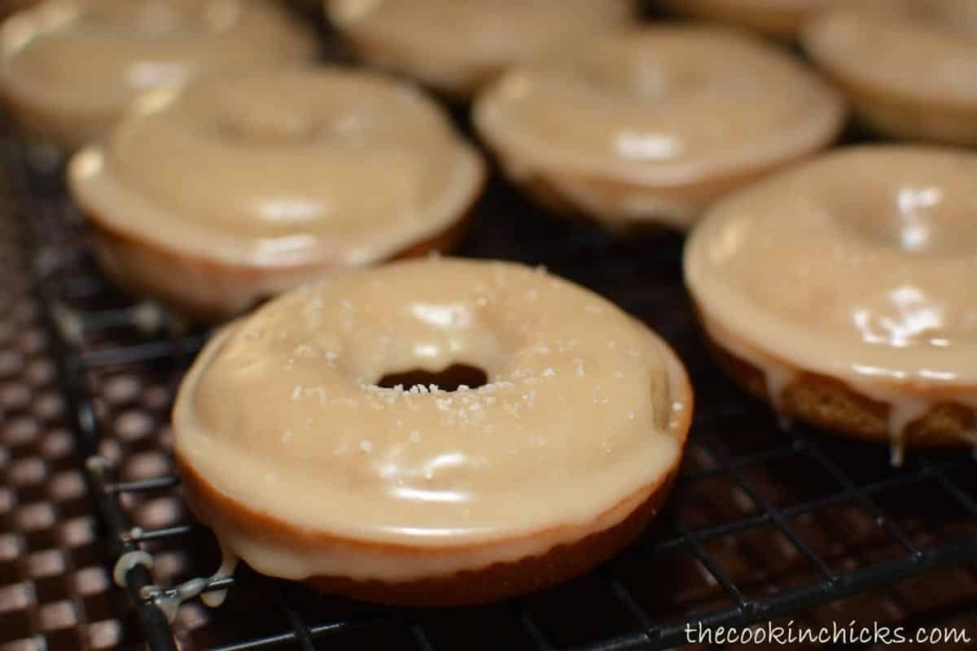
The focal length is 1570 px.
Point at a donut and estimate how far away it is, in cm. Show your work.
Pixel: (431, 449)
Opposite edges: (177, 445), (689, 417)
Span in pixels = √((689 − 177)² + (445 − 417)²) = 513 px
Physical span ≈ 8.0 cm
Distance from the camera = focal length × physical span ÷ span in pixels = 1570 × 8.0 ÷ 513 = 24.5 cm
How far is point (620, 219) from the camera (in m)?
0.337
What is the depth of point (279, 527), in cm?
23.5
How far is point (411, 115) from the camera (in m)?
0.349
